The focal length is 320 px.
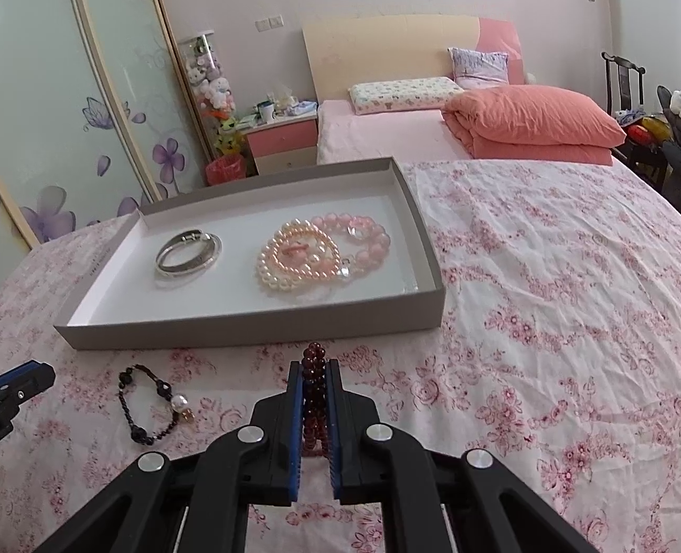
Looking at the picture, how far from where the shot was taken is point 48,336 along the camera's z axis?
0.248 metres

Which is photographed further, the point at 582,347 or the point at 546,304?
the point at 546,304

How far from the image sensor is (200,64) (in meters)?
1.576

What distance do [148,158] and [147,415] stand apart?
171.0 cm

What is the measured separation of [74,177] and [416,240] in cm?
137.4

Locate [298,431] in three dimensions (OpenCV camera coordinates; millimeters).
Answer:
(-11, 42, 80)

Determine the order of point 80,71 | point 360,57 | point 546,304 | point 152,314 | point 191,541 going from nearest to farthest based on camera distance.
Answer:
point 191,541 → point 546,304 → point 152,314 → point 80,71 → point 360,57

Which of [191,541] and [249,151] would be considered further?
[249,151]

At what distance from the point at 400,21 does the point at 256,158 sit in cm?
133.1

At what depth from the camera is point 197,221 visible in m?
0.352

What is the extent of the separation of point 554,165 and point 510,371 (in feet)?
1.122

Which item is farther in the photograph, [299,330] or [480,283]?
[480,283]

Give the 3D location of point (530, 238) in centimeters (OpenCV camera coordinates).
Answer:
(17.0, -3.5, 25.1)

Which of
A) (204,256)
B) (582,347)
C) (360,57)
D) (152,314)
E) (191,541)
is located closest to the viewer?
(191,541)

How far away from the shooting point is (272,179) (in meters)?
0.346

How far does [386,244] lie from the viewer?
0.258 meters

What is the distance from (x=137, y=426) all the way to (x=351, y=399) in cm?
16.2

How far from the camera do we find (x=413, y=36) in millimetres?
1627

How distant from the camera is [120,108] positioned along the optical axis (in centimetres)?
115.5

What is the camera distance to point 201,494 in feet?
0.169

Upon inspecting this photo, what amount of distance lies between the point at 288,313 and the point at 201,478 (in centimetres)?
13.2

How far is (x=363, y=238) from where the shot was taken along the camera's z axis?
269mm

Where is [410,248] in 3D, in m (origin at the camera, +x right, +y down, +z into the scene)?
(0.056, -0.023, 0.256)
